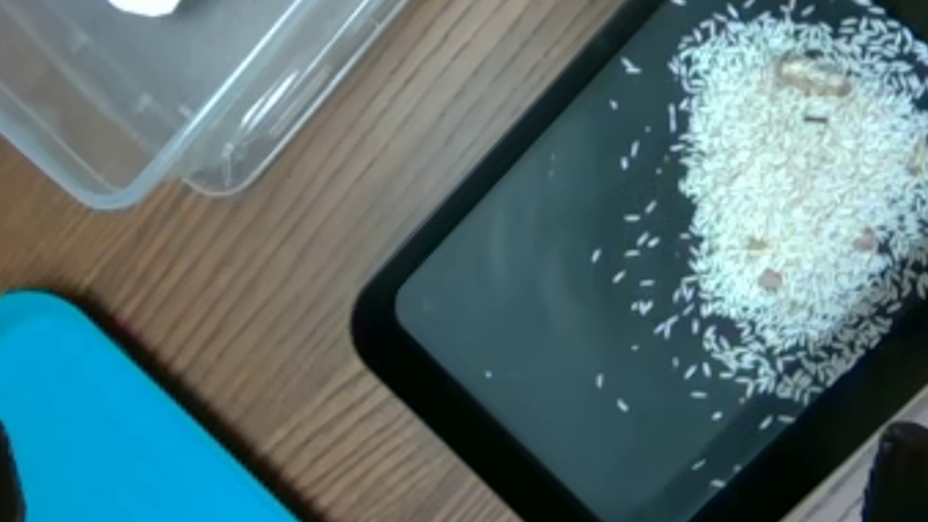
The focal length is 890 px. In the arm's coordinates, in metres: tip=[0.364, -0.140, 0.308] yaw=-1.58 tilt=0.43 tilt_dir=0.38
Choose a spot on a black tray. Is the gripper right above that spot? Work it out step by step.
Black tray: at (649, 520)
Going straight down, the gripper lands at: (558, 194)
Offset right in the image ~ 0.044 m
Offset up in the image ~ -0.149 m
Image right, in the arm's axes = (cos(yaw), sin(yaw)) = (cos(-1.58), sin(-1.58)) = (-0.009, -1.000)
Image up, in the arm's axes = (-sin(yaw), cos(yaw)) = (1.000, -0.009)
Move = offset right * image right + offset up * image up = 0.044 * (-0.009, -1.000) + (-0.149) * (1.000, -0.009) = (-0.149, -0.043) m
Target = tip + move = (0.364, -0.140) + (-0.149, -0.043) = (0.215, -0.183) m
Length of the move = sqrt((-0.149)**2 + (-0.043)**2) = 0.155 m
Lined up (within 0.02 m)? 0.155 >= 0.02, so no
